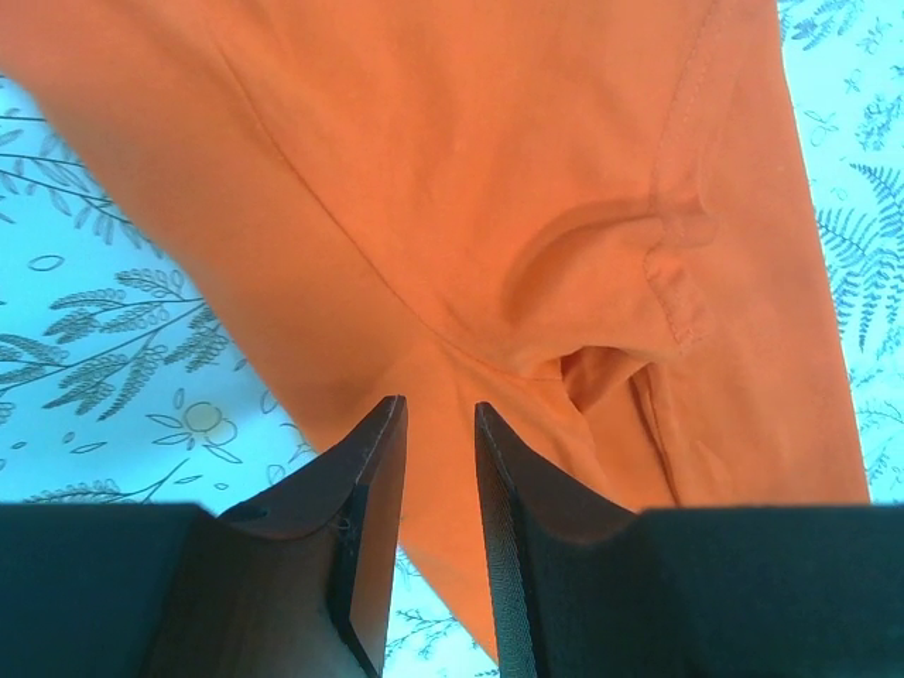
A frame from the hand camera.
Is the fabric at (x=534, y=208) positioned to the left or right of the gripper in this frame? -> Right.
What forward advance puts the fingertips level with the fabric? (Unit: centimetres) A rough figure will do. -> 8 centimeters.
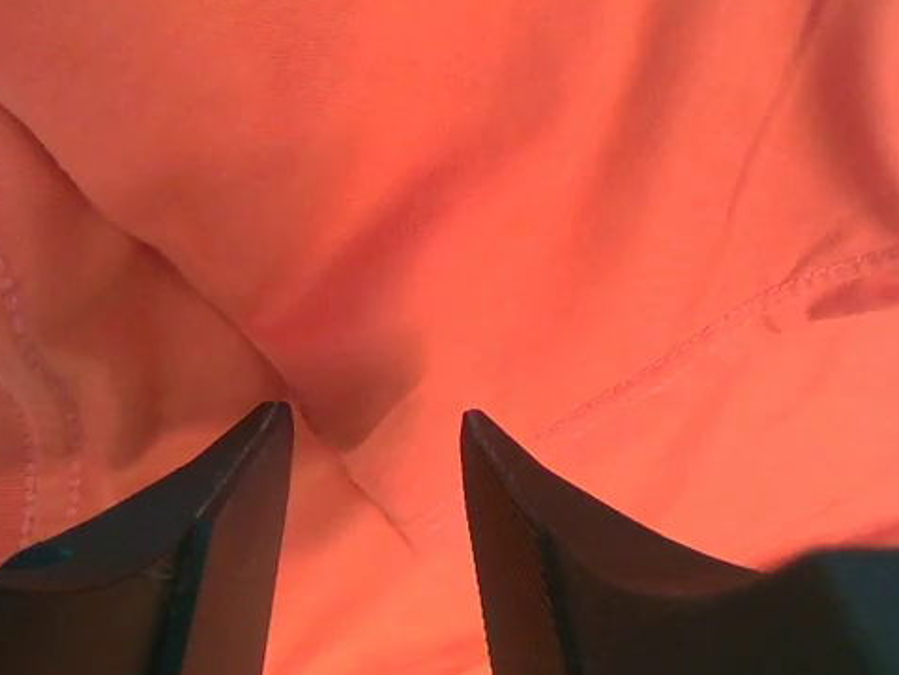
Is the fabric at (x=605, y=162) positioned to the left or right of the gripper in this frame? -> Right.
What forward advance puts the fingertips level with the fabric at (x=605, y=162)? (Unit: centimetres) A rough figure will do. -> 5 centimeters.
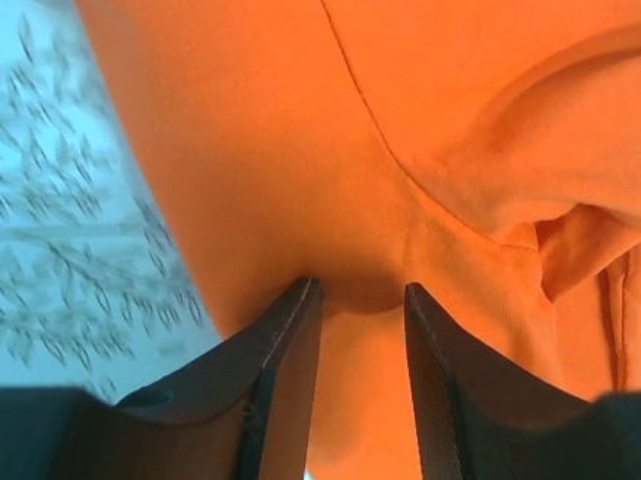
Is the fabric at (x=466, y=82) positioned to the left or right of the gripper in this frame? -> Right.
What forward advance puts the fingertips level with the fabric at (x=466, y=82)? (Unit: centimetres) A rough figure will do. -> 4 centimeters.
